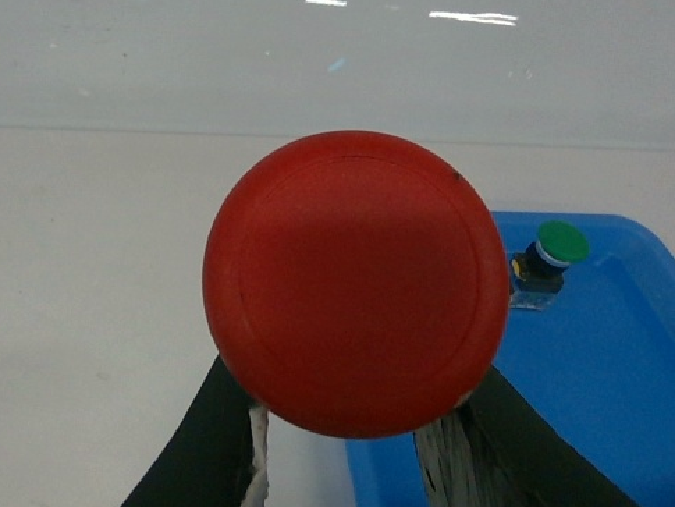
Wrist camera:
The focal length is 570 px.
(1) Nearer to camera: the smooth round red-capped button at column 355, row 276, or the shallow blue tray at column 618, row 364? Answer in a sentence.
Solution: In the comparison between the smooth round red-capped button at column 355, row 276 and the shallow blue tray at column 618, row 364, the closer to the camera is the smooth round red-capped button.
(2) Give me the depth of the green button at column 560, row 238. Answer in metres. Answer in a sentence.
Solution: The depth of the green button at column 560, row 238 is 0.427m.
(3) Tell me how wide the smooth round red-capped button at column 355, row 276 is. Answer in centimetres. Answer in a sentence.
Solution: Edge to edge, the smooth round red-capped button at column 355, row 276 spans 3.7cm.
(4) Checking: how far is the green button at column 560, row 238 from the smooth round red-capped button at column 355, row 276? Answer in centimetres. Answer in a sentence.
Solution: The real-world distance between the green button at column 560, row 238 and the smooth round red-capped button at column 355, row 276 is approximately 41.1cm.
